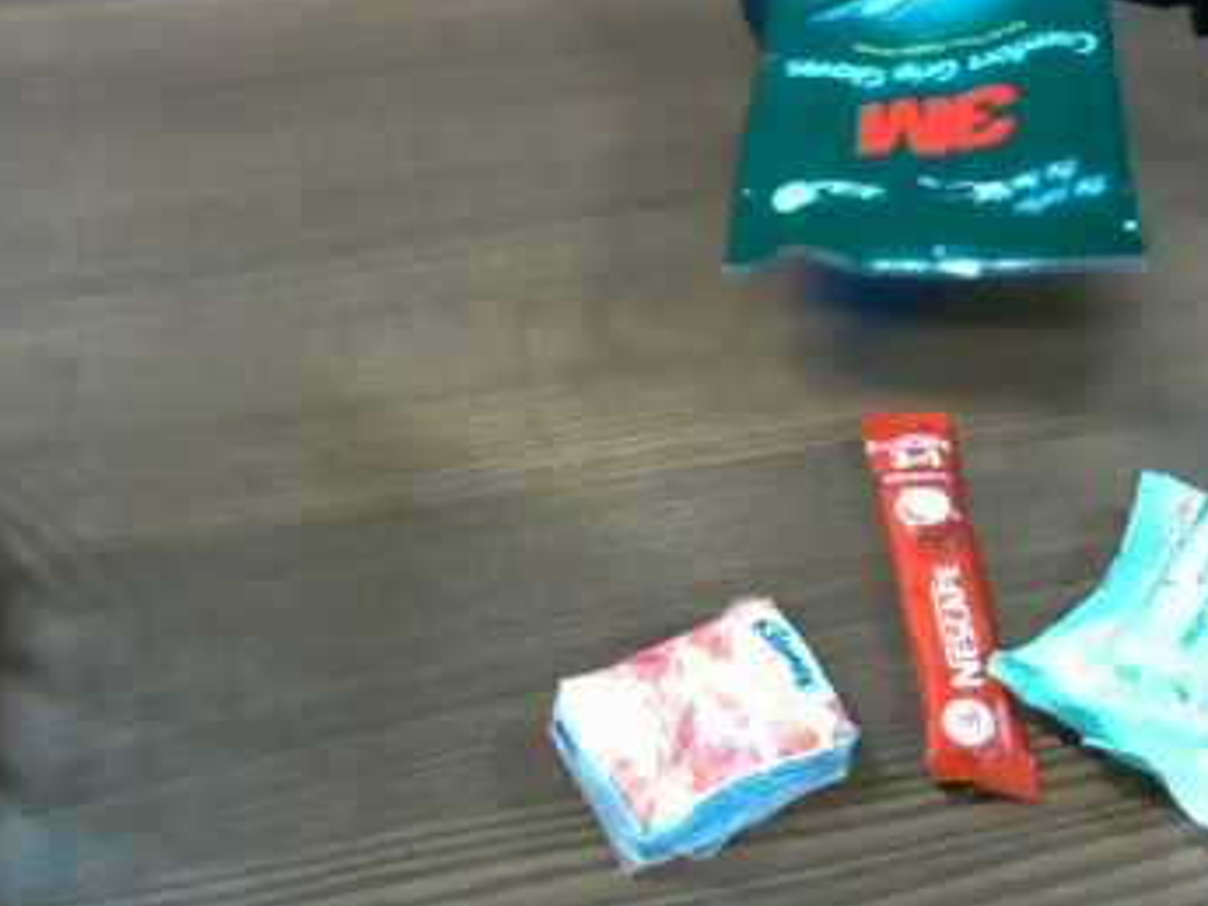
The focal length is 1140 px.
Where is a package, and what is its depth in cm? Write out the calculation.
Position in the image: (705, 732)
Opposite edges: (586, 797), (818, 668)
Size in the image = sqrt((818 - 586)^2 + (797 - 668)^2) = 265 px
True size: about 7.2 cm
Distance = focal length * true size / size in the image = 1140 * 7.2 / 265 = 31.0 cm
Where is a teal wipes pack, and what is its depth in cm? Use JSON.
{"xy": [1157, 666], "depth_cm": 32.0}
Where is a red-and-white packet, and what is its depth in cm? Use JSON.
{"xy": [978, 746], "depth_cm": 32.3}
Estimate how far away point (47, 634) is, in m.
0.342
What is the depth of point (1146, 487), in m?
0.377
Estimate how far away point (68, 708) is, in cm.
32.8
